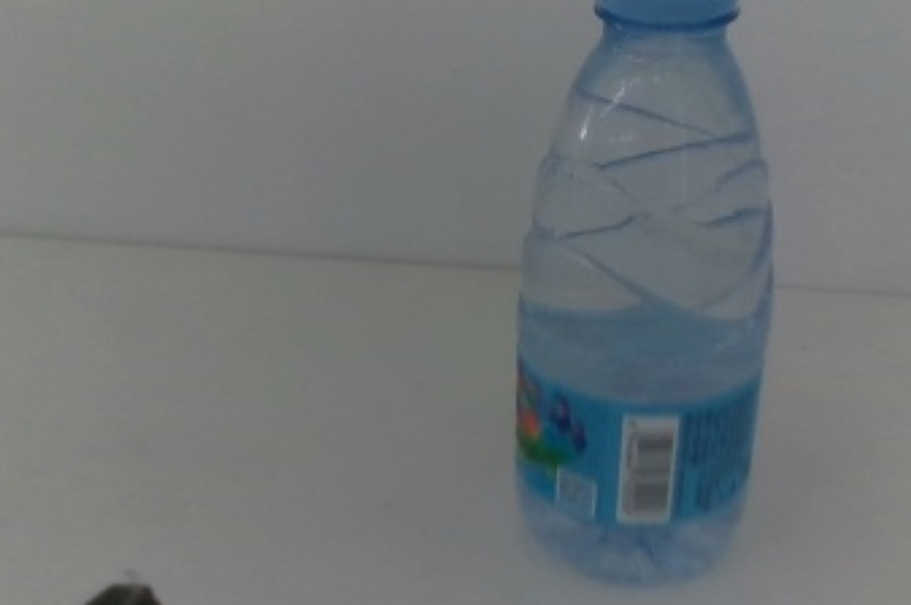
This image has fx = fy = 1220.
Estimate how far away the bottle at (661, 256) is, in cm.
30.9
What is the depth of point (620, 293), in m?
0.299
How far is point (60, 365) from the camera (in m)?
0.437
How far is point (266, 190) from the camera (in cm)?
49.9
